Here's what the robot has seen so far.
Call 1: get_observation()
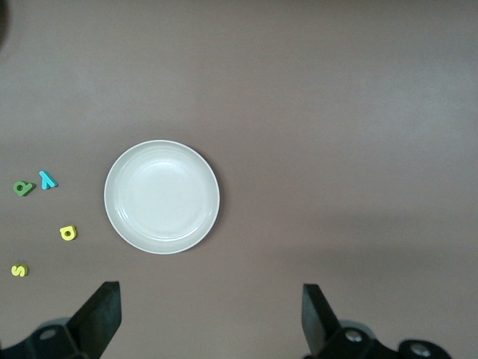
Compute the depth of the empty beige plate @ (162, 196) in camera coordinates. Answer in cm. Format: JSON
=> {"answer_cm": 55}
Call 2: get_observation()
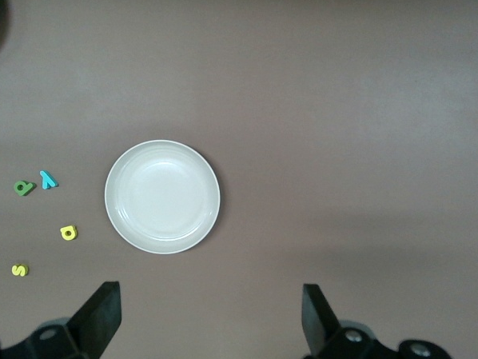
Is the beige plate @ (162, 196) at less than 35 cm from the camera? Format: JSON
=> {"answer": false}
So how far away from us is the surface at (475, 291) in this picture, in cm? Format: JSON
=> {"answer_cm": 57}
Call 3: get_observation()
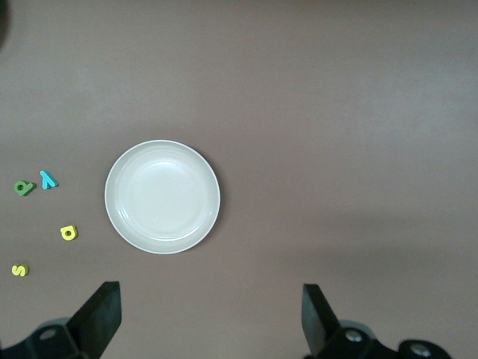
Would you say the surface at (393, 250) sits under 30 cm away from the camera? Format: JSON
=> {"answer": false}
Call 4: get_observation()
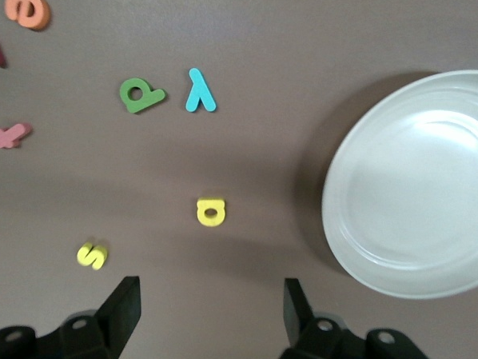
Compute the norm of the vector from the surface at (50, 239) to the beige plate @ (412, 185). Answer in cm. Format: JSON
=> {"answer_cm": 33}
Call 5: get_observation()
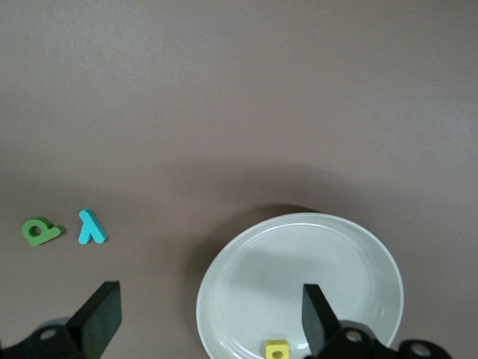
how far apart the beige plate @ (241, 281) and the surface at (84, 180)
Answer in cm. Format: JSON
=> {"answer_cm": 18}
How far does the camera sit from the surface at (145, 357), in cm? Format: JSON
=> {"answer_cm": 32}
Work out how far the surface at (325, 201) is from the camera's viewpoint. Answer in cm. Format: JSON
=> {"answer_cm": 30}
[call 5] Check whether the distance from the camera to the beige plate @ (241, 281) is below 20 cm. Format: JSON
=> {"answer": false}
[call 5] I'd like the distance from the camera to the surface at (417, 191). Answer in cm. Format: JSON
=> {"answer_cm": 30}
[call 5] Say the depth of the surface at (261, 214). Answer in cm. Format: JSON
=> {"answer_cm": 30}
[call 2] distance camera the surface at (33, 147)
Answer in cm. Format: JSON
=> {"answer_cm": 54}
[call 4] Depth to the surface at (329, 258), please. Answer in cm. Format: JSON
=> {"answer_cm": 30}
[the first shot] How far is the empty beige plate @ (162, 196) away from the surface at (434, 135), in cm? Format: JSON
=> {"answer_cm": 49}
